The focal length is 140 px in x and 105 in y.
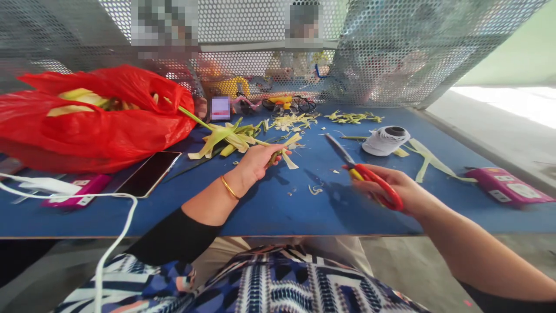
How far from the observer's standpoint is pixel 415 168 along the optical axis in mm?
346

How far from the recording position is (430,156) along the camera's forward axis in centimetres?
36.6

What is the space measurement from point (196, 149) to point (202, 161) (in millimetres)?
87

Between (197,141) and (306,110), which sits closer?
(197,141)

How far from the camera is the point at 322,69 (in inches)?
27.65

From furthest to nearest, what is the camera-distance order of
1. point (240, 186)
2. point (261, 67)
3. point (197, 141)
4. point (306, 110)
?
point (261, 67)
point (306, 110)
point (197, 141)
point (240, 186)

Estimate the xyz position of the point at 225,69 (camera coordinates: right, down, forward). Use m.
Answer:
(-0.327, -0.787, 0.942)

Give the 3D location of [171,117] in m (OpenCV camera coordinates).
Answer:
(-0.269, -0.135, 0.361)

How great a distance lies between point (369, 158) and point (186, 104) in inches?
21.81

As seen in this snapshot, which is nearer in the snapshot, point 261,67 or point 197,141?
point 197,141

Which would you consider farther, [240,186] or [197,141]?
[197,141]

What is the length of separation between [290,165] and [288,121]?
28.1cm

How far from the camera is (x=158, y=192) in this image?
31.1cm

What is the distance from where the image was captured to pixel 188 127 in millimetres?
373

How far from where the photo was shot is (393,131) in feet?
1.051

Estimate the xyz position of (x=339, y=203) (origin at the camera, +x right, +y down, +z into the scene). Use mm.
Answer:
(136, 129, 284)

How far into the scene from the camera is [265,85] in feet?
2.547

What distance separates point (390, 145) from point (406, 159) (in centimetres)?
9.0

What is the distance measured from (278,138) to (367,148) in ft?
0.830

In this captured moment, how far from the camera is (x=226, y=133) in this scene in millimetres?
406

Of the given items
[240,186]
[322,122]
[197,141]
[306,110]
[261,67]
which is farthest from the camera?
[261,67]

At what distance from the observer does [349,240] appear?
0.336 metres

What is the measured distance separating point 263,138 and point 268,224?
0.307 meters
